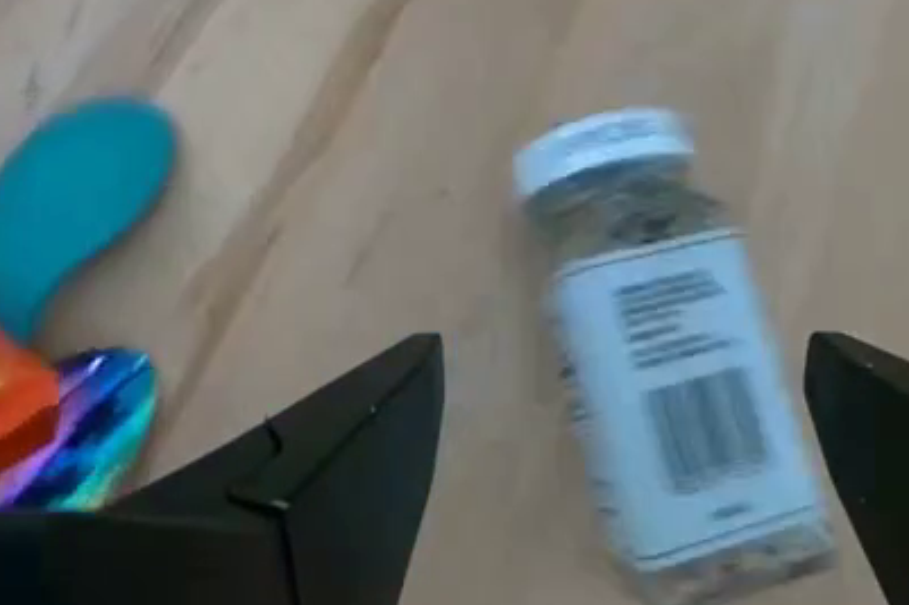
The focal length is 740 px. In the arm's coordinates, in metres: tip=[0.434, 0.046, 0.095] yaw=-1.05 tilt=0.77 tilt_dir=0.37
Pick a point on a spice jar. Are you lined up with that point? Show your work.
Spice jar: at (712, 513)
Where the gripper would land if lowered vertically: (567, 411)
Offset right in the image: about 0.028 m
Offset up in the image: about -0.020 m
Image right, in the arm's axes = (cos(yaw), sin(yaw)) = (cos(-1.05), sin(-1.05)) = (0.498, -0.867)
Image up, in the arm's axes = (-sin(yaw), cos(yaw)) = (0.867, 0.498)
Move = offset right * image right + offset up * image up = 0.028 * (0.498, -0.867) + (-0.020) * (0.867, 0.498) = (-0.003, -0.034) m
Goal = tip + move = (0.434, 0.046) + (-0.003, -0.034) = (0.431, 0.012) m
Distance to move = sqrt((-0.003)^2 + (-0.034)^2) = 0.034 m
Lined up (within 0.02 m)? 0.034 >= 0.02, so no
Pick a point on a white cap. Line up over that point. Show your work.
White cap: at (622, 137)
Where the gripper would land if lowered vertically: (567, 411)
Offset right in the image: about 0.011 m
Offset up in the image: about 0.061 m
Image right, in the arm's axes = (cos(yaw), sin(yaw)) = (cos(-1.05), sin(-1.05)) = (0.498, -0.867)
Image up, in the arm's axes = (-sin(yaw), cos(yaw)) = (0.867, 0.498)
Move = offset right * image right + offset up * image up = 0.011 * (0.498, -0.867) + 0.061 * (0.867, 0.498) = (0.058, 0.021) m
Goal = tip + move = (0.434, 0.046) + (0.058, 0.021) = (0.492, 0.067) m
Distance to move = sqrt(0.058^2 + 0.021^2) = 0.062 m
Lined up already (within 0.02 m)? 0.062 >= 0.02, so no
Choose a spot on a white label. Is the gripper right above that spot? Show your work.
White label: at (687, 427)
Where the gripper would land if lowered vertically: (567, 411)
Offset right in the image: about 0.023 m
Offset up in the image: about -0.004 m
Image right, in the arm's axes = (cos(yaw), sin(yaw)) = (cos(-1.05), sin(-1.05)) = (0.498, -0.867)
Image up, in the arm's axes = (-sin(yaw), cos(yaw)) = (0.867, 0.498)
Move = offset right * image right + offset up * image up = 0.023 * (0.498, -0.867) + (-0.004) * (0.867, 0.498) = (0.008, -0.022) m
Goal = tip + move = (0.434, 0.046) + (0.008, -0.022) = (0.442, 0.024) m
Distance to move = sqrt(0.008^2 + (-0.022)^2) = 0.023 m
Lined up (within 0.02 m)? 0.023 >= 0.02, so no
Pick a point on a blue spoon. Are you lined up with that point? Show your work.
Blue spoon: at (78, 186)
Where the gripper would land if lowered vertically: (567, 411)
Offset right in the image: about -0.118 m
Offset up in the image: about 0.054 m
Image right, in the arm's axes = (cos(yaw), sin(yaw)) = (cos(-1.05), sin(-1.05)) = (0.498, -0.867)
Image up, in the arm's axes = (-sin(yaw), cos(yaw)) = (0.867, 0.498)
Move = offset right * image right + offset up * image up = -0.118 * (0.498, -0.867) + 0.054 * (0.867, 0.498) = (-0.012, 0.129) m
Goal = tip + move = (0.434, 0.046) + (-0.012, 0.129) = (0.422, 0.175) m
Distance to move = sqrt((-0.012)^2 + 0.129^2) = 0.130 m
Lined up (within 0.02 m)? 0.130 >= 0.02, so no
